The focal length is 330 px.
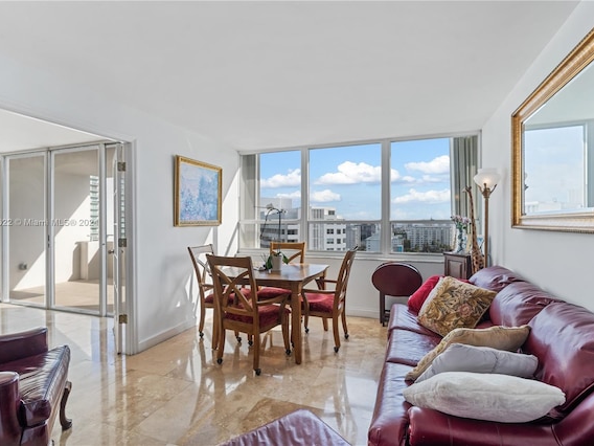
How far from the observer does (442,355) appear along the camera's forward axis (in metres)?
1.35

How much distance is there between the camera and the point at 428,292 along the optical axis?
9.21 feet

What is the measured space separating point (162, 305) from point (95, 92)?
6.88 ft

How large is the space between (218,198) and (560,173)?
367 centimetres

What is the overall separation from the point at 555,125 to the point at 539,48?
59 centimetres

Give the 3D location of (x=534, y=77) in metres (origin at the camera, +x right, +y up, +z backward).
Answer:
(1.61, 0.98, -2.25)

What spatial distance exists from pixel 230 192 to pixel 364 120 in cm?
223

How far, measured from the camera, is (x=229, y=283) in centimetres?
275

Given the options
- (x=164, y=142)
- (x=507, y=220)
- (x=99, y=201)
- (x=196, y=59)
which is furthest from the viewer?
(x=99, y=201)

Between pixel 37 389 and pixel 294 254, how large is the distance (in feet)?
9.61

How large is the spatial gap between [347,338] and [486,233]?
5.63 ft

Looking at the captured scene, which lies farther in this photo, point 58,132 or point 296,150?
point 296,150

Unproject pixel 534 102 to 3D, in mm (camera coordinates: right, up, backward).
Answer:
(1538, 782, -2149)

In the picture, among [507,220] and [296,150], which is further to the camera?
[296,150]

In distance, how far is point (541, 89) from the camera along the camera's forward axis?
2.03 metres

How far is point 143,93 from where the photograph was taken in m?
2.79

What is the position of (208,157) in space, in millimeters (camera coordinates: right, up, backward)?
(-1145, 847, -4327)

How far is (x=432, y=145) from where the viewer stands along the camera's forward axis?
4.18 m

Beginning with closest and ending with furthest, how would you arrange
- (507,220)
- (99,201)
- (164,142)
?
1. (507,220)
2. (164,142)
3. (99,201)

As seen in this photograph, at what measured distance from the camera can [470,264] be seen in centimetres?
325

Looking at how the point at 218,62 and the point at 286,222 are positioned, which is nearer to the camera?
the point at 218,62

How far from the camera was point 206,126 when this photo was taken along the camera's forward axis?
3780mm

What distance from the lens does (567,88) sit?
5.77ft
